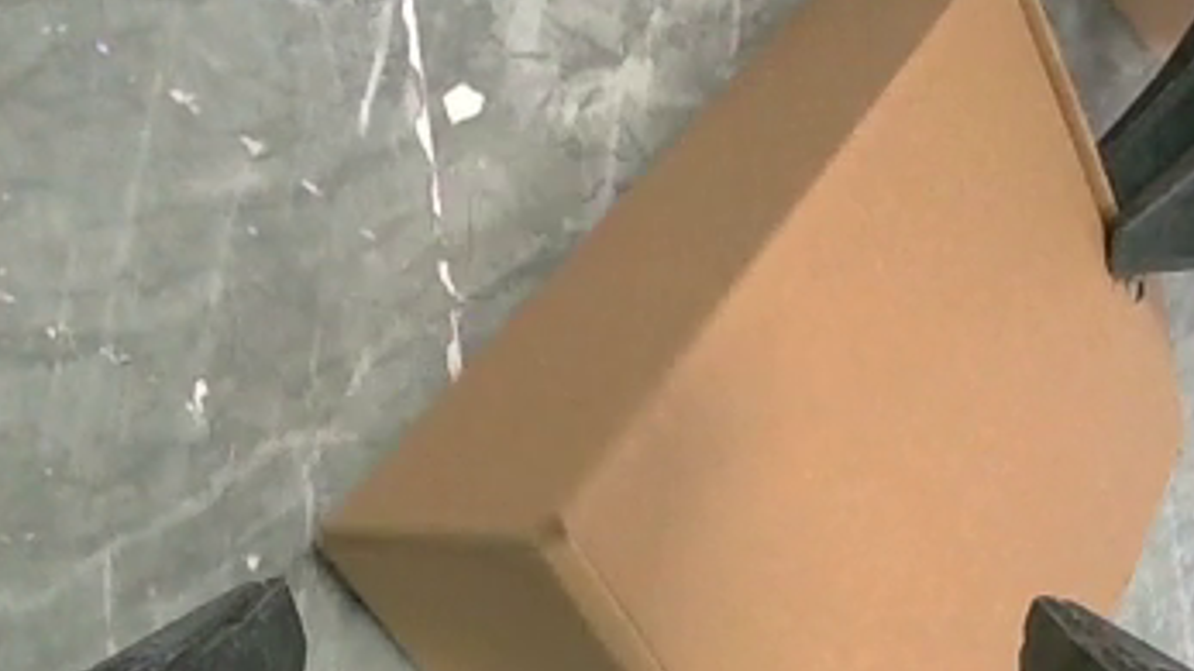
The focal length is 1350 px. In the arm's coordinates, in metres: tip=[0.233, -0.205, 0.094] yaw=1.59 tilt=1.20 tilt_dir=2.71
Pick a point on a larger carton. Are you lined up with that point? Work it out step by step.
Larger carton: pixel (717, 545)
Spot straight below the gripper: (280, 629)
Error right in the image ≈ 0.038 m
Error up in the image ≈ 0.012 m
Image right, in the arm's axes = (cos(yaw), sin(yaw)) = (cos(1.59), sin(1.59)) = (-0.019, 1.000)
Image up, in the arm's axes = (-sin(yaw), cos(yaw)) = (-1.000, -0.019)
Move = error right × image right + error up × image up = 0.038 × (-0.019, 1.000) + 0.012 × (-1.000, -0.019) = (-0.013, 0.038) m
Goal = tip + move = (0.233, -0.205) + (-0.013, 0.038) = (0.220, -0.167) m
Distance to move = √((-0.013)² + 0.038²) = 0.040 m
Lined up (within 0.02 m)? 0.040 ≥ 0.02, so no
